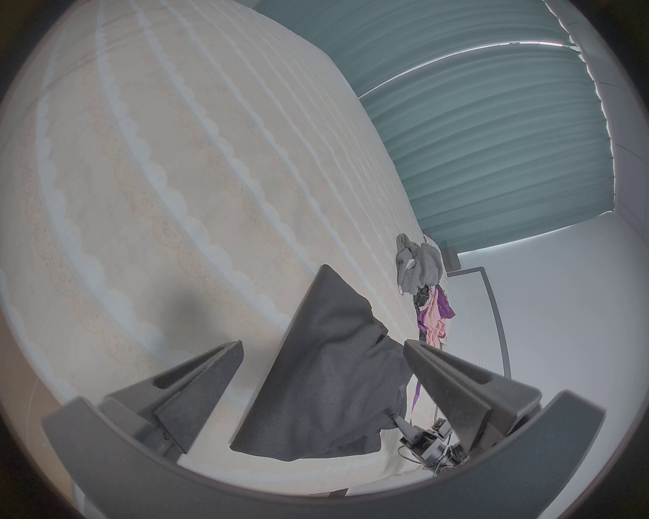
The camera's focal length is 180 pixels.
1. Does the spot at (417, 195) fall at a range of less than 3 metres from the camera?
Yes
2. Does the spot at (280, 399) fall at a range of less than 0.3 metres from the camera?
Yes
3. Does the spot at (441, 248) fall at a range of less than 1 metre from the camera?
No
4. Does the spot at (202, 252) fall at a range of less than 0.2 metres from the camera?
Yes
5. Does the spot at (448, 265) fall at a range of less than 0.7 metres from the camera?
No
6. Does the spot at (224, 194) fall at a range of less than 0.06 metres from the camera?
No
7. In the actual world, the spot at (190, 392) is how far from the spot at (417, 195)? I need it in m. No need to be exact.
About 1.78 metres
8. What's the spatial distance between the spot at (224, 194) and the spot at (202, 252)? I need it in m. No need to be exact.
About 0.06 metres
